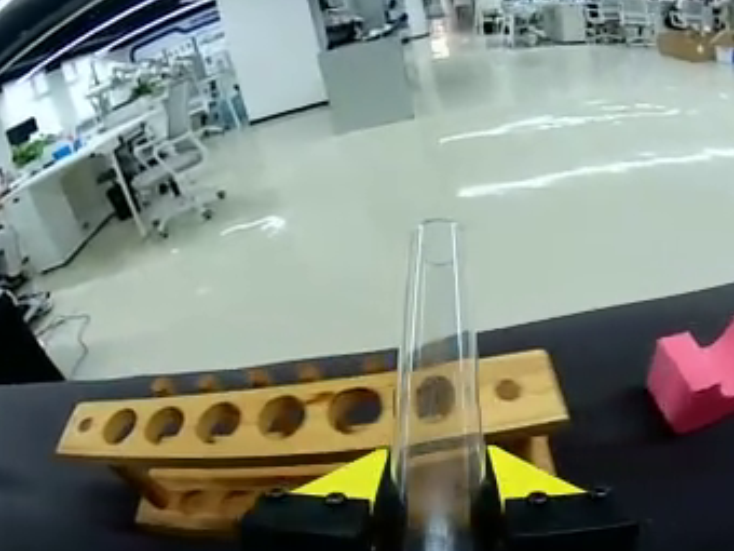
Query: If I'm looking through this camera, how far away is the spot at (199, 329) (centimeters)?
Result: That's 183.5 centimeters.
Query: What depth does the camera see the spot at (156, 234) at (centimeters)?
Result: Estimated at 293.6 centimeters.
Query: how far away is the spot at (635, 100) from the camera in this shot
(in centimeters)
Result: That's 309.0 centimeters.
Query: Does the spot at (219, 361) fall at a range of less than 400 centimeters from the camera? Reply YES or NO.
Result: YES
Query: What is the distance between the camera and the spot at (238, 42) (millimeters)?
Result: That's 4564 millimeters.
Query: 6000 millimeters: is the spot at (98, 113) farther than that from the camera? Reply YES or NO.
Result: NO
